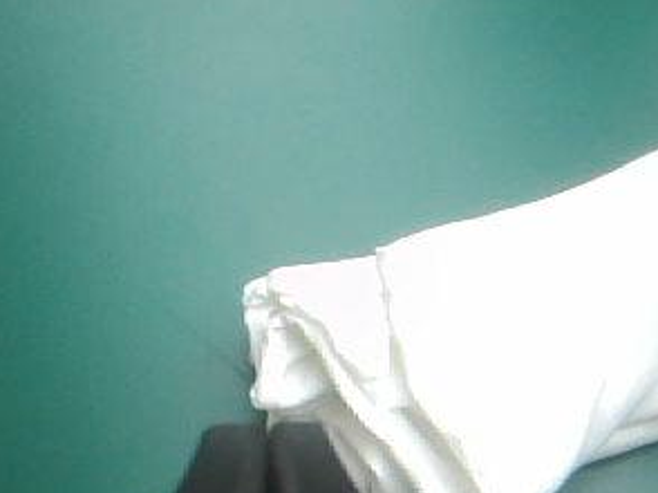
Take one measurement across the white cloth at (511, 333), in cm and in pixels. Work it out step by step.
True span ≈ 12.1 cm
Edges: (476, 221), (559, 486)
Span in pixels = √((559 - 476)² + (486 - 221)²) = 278 px
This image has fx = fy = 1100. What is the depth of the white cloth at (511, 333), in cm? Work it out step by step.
Distance from the camera = focal length × true span / span in pixels = 1100 × 12.1 / 278 = 47.9 cm
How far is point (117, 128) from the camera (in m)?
0.58
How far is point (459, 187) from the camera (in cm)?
55.5
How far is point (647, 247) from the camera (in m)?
0.47
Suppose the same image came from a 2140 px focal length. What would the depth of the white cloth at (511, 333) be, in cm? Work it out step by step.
Distance from the camera = focal length × true span / span in pixels = 2140 × 12.1 / 278 = 93.1 cm
